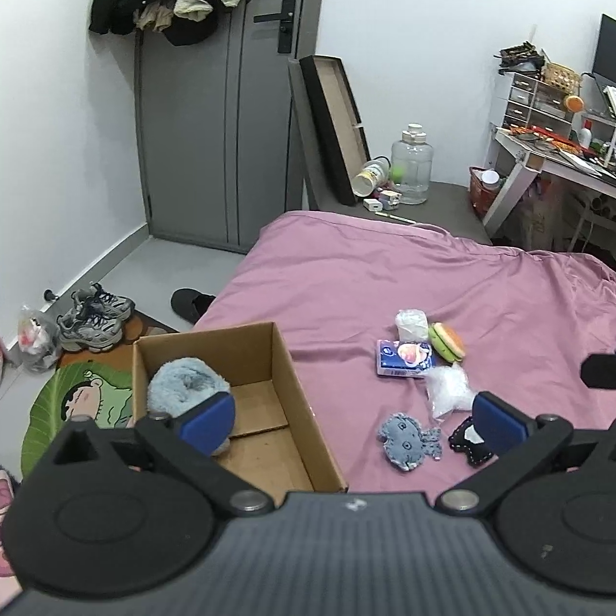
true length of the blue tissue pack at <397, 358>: 2.9 inches.
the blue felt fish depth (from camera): 14.4 inches.
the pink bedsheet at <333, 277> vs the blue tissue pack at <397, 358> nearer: The blue tissue pack.
